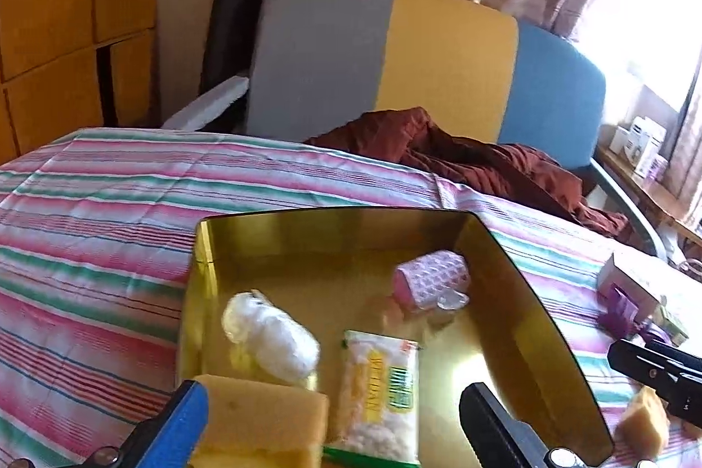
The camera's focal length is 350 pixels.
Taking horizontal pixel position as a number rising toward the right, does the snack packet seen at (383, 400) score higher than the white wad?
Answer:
Yes.
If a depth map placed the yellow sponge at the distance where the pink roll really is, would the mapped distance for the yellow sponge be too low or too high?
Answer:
Too high.
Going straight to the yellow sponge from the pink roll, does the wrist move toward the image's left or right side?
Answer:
Left.
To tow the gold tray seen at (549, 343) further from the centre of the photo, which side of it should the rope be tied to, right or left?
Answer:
Right.
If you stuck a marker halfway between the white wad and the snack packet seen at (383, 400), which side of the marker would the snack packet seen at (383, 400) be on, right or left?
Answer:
Right.
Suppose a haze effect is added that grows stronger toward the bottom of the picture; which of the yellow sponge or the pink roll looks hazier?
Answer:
The yellow sponge.
